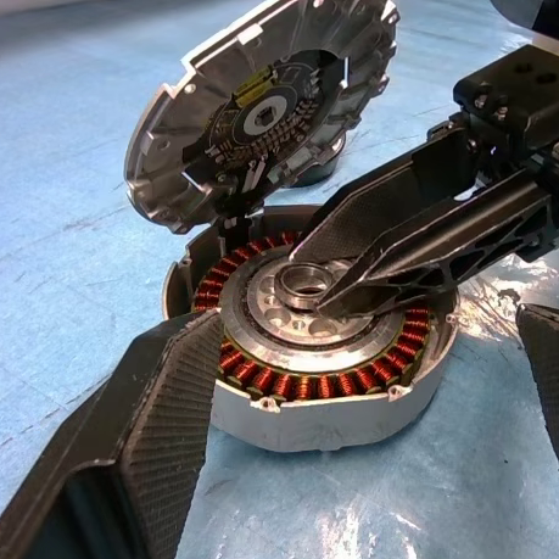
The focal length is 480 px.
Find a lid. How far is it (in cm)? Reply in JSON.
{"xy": [266, 99], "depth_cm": 11.5}
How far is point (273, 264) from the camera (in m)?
0.150
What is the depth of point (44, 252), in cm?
18.4
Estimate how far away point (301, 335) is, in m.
0.134
